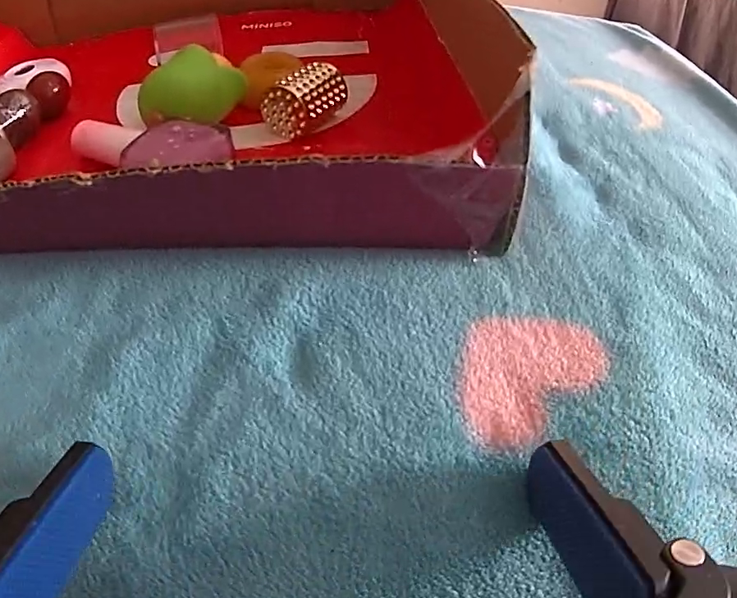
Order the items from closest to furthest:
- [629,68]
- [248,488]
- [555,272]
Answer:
[248,488], [555,272], [629,68]

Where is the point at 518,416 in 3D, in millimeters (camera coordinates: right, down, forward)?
(40, 30, 125)

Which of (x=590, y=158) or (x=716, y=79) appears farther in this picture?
(x=716, y=79)

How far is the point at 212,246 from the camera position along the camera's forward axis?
162 mm

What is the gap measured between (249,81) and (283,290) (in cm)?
11.6

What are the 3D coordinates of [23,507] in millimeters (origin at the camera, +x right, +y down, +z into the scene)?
(-63, 39, 71)

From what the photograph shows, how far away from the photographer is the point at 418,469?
0.377 ft

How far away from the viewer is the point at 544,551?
0.331 ft

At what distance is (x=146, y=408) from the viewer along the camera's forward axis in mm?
122

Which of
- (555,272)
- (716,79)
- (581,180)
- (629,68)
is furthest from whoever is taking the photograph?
(716,79)

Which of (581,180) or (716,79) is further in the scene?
(716,79)

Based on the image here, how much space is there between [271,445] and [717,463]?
126 mm

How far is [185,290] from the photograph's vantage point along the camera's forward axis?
0.490 feet

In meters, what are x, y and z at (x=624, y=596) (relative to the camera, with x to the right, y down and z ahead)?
(0.044, 0.048, 0.065)

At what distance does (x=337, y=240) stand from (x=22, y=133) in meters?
0.176

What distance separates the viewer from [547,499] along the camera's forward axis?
99mm

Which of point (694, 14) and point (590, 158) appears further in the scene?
point (694, 14)

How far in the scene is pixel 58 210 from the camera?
132 mm

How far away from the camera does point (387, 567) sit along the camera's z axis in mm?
99

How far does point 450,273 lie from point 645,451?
8.1 cm

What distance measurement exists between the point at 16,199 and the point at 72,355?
52mm

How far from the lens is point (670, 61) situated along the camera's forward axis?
0.328 meters

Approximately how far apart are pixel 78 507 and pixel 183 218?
0.090 meters
